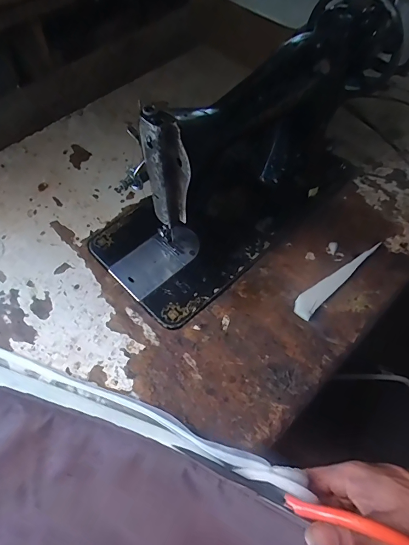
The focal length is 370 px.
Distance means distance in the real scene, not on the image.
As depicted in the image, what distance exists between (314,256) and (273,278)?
6.5 centimetres

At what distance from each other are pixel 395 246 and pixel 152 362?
341mm

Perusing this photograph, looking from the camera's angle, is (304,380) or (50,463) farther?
(304,380)

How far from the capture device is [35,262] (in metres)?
0.475

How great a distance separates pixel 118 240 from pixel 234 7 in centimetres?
47.3

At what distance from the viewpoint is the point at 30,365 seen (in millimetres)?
402

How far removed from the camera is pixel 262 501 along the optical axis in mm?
305

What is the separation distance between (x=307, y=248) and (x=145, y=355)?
24.4 centimetres

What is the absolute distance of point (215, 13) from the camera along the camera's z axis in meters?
0.659

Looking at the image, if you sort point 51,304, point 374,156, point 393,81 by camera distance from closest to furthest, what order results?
point 51,304, point 374,156, point 393,81

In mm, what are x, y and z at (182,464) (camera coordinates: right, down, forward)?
(-19, 165, 330)

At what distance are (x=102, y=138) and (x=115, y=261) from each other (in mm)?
249

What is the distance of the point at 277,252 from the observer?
484mm

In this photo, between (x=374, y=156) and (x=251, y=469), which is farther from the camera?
(x=374, y=156)

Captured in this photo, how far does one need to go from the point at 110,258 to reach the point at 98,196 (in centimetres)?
11.2

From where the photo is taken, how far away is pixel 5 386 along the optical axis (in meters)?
0.376

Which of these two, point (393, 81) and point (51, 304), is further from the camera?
point (393, 81)

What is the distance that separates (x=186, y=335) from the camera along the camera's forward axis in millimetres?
423

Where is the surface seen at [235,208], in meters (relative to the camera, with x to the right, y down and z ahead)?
(0.043, -0.089, 0.513)

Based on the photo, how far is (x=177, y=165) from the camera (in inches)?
14.03

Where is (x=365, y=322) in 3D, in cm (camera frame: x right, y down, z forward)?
(18.1, 5.6, 42.5)

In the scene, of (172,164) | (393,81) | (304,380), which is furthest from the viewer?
(393,81)

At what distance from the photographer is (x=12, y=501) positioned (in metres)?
0.329
